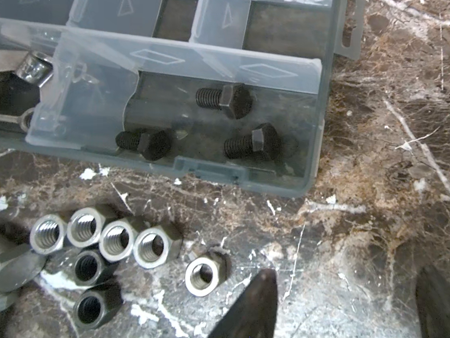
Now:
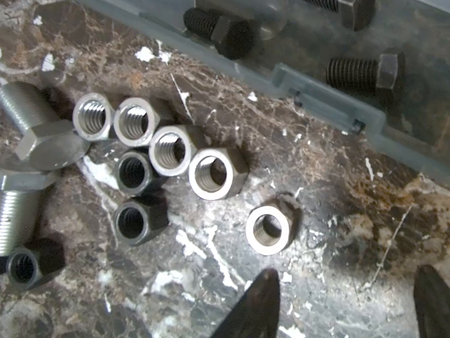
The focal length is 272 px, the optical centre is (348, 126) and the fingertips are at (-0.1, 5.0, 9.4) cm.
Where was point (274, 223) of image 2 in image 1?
[207, 270]
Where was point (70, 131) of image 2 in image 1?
[27, 251]
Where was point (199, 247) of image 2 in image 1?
[151, 313]
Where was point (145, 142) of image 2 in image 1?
[95, 240]
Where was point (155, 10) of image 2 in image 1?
[93, 141]
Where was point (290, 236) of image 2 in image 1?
[221, 276]
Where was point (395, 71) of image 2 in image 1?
[262, 138]
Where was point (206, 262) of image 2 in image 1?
[159, 323]
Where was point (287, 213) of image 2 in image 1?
[216, 259]
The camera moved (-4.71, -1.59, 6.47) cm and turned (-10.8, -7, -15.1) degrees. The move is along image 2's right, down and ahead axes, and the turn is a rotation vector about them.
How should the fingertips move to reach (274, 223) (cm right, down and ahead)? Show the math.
In image 1: (207, 270)
Lens distortion: small, but non-square pixels can throw off triangulation
Estimated depth: about 13.7 cm
Right of the camera: about -3.7 cm
Down from the camera: about 4.6 cm
From the fingertips = (right, down, depth) - fingertips = (-3.7, 4.6, 13.7) - (-0.1, 5.0, 9.4) = (-3.6, -0.4, 4.3) cm
Would closing now pinch that exact spot? no
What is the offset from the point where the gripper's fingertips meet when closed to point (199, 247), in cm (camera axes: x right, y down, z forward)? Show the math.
In image 1: (151, 313)
Lens distortion: small, but non-square pixels can throw off triangulation
Estimated depth: about 14.3 cm
Right of the camera: about -7.9 cm
Down from the camera: about 5.9 cm
From the fingertips = (right, down, depth) - fingertips = (-7.9, 5.9, 14.3) - (-0.1, 5.0, 9.4) = (-7.8, 0.9, 4.9) cm
Would closing now pinch that exact spot? no
